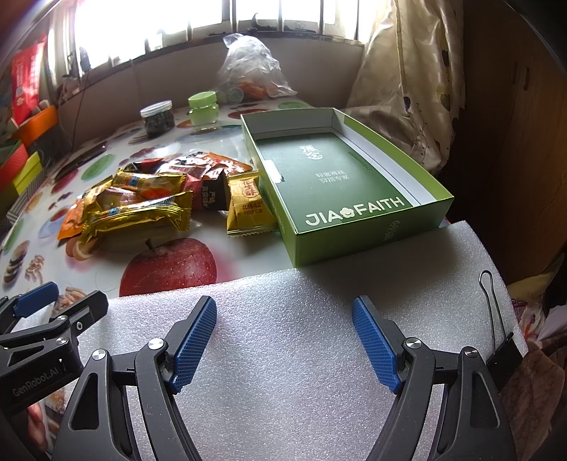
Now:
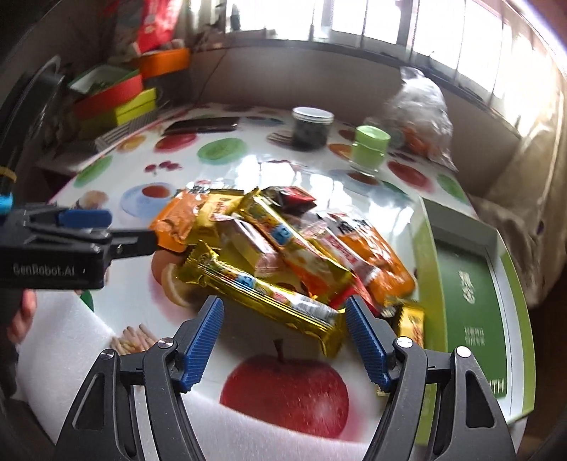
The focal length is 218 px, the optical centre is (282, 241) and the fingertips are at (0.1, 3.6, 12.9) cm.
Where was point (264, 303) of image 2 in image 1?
[126, 215]
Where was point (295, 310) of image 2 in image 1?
[144, 208]
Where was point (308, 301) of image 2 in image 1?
[153, 201]
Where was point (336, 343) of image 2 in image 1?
[185, 218]
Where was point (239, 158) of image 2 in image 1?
[110, 165]
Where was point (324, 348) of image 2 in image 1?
[176, 225]
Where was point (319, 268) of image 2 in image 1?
[160, 183]
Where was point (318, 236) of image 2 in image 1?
[161, 170]
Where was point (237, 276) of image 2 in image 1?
[109, 212]
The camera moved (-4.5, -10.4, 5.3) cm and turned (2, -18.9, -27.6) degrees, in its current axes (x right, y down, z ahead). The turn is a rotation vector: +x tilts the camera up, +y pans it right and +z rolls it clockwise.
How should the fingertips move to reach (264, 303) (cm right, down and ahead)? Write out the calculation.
Match in image 1: (126, 215)
Lens distortion: too large to triangulate
Depth ≈ 13.4 cm
Right of the camera = (x - centre x) · depth / focal length = (264 - 282) · 13.4 / 218 = -1.1 cm
Down from the camera = (y - centre y) · depth / focal length = (303 - 241) · 13.4 / 218 = 3.8 cm
From the fingertips = (right, down, depth) - fingertips = (-1.1, 3.8, 13.4) - (0.1, 3.6, 12.9) = (-1.2, 0.2, 0.5) cm
Would the fingertips close on that exact spot? yes
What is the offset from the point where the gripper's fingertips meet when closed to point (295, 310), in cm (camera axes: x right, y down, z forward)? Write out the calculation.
Match in image 1: (144, 208)
Lens distortion: too large to triangulate
Depth ≈ 13.2 cm
Right of the camera = (x - centre x) · depth / focal length = (295 - 282) · 13.2 / 218 = 0.8 cm
Down from the camera = (y - centre y) · depth / focal length = (310 - 241) · 13.2 / 218 = 4.2 cm
From the fingertips = (right, down, depth) - fingertips = (0.8, 4.2, 13.2) - (0.1, 3.6, 12.9) = (0.7, 0.6, 0.3) cm
Would the fingertips close on that exact spot? yes
